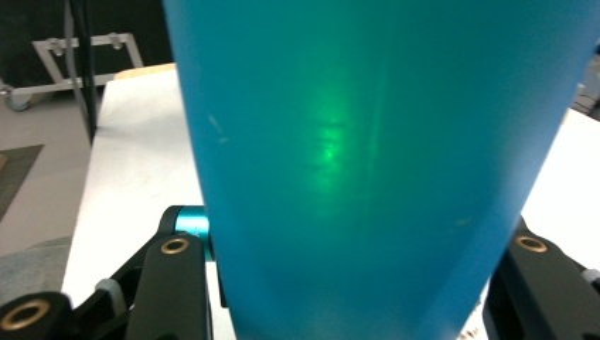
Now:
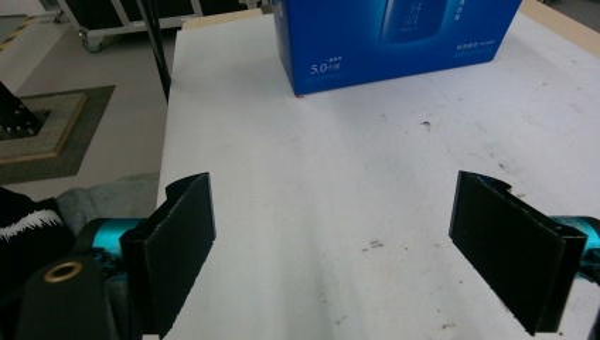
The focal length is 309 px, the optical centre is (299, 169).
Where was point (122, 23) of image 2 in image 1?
[54, 80]
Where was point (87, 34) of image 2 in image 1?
[11, 93]
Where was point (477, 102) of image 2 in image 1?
hidden
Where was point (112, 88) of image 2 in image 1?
[39, 148]
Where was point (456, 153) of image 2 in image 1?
hidden
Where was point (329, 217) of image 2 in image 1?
hidden
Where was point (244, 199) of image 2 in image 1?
hidden
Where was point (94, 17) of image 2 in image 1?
[21, 75]
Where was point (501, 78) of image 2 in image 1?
hidden
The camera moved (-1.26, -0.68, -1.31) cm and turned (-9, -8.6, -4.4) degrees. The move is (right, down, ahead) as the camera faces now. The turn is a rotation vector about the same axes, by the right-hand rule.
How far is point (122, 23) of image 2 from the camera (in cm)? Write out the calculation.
Match in image 1: (54, 80)
Lens distortion: small
Without the rotation = (54, 80) rotated by (9, 8.6, 4.4) degrees = (119, 20)
Shift in x = 119 − 122 = -3 px, too small to triangulate
Estimated depth ≈ 167.1 cm
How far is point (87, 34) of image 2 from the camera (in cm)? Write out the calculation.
Match in image 1: (11, 93)
Lens distortion: small
Without the rotation = (11, 93) rotated by (9, 8.6, 4.4) degrees = (83, 32)
Shift in x = 83 − 87 = -4 px, too small to triangulate
Estimated depth ≈ 168.1 cm
